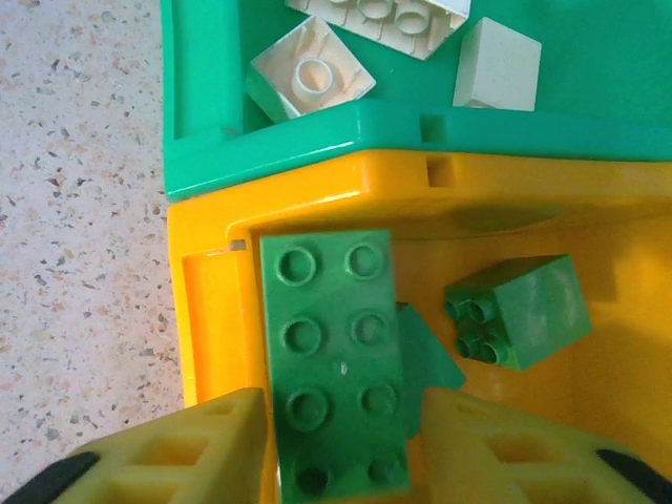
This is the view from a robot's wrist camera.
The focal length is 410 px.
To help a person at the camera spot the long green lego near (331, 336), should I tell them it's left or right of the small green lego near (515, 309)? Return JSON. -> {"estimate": "left"}
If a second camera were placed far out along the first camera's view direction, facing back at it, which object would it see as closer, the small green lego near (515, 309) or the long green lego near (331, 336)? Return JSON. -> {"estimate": "the small green lego"}
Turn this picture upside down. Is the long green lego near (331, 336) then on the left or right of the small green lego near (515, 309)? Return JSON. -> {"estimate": "right"}
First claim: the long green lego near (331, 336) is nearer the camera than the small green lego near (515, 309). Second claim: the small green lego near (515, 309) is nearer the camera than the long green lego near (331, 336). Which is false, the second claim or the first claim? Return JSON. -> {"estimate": "the second claim"}
